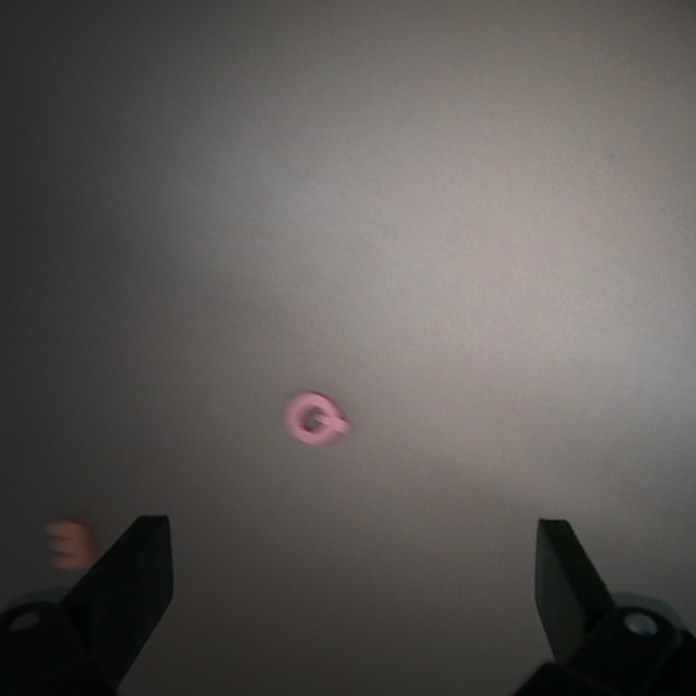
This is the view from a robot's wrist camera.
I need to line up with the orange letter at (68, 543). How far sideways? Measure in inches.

8 inches left

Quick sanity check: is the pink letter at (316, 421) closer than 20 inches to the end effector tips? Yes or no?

yes

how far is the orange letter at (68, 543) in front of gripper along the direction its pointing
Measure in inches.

10 inches

